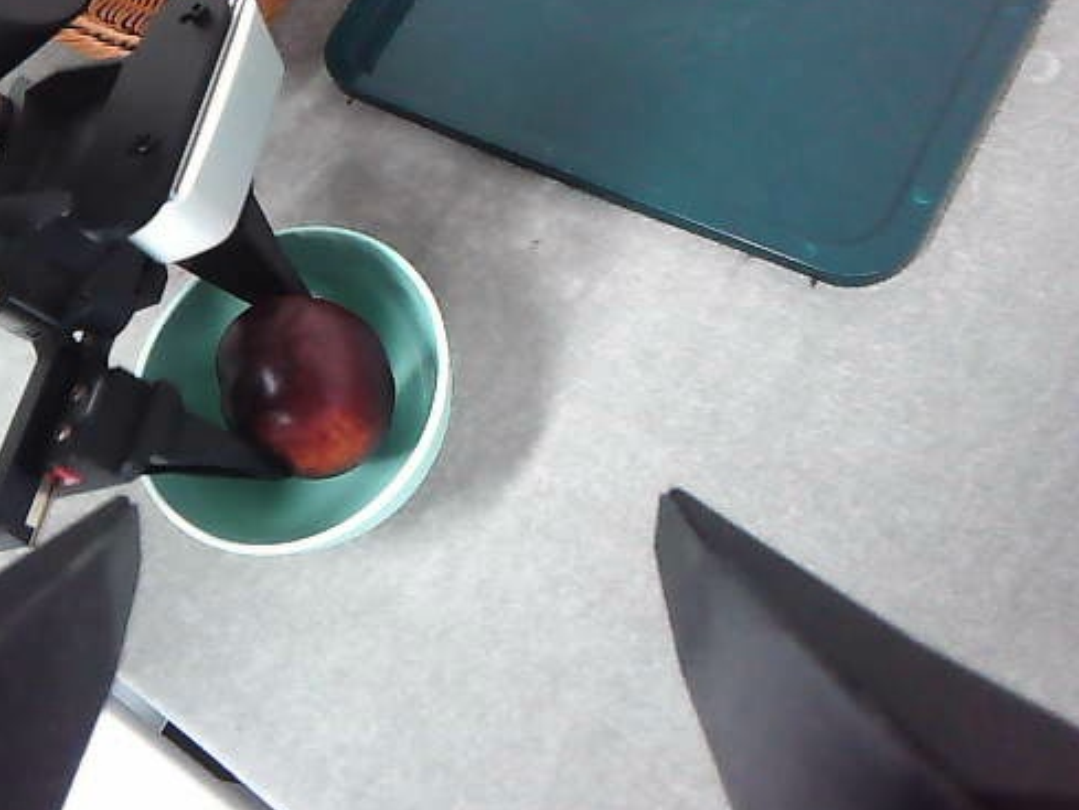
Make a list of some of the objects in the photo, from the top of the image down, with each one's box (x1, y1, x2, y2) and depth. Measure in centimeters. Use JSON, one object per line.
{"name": "mint green bowl", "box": [139, 227, 450, 556], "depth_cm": 36.1}
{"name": "red apple", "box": [216, 296, 395, 479], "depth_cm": 30.9}

